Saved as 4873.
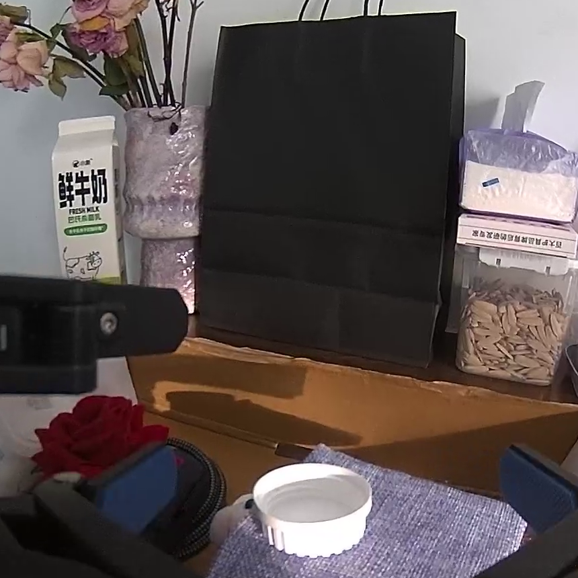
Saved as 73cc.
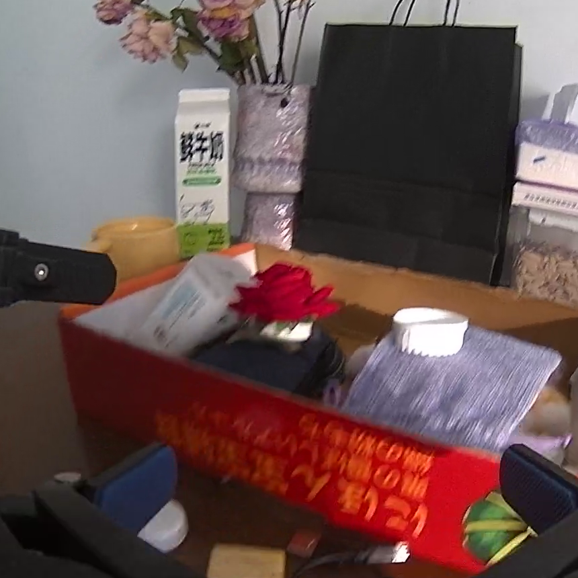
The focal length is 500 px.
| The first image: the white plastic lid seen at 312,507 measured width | 1.6 inches. |
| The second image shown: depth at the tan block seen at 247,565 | 7.6 inches. |
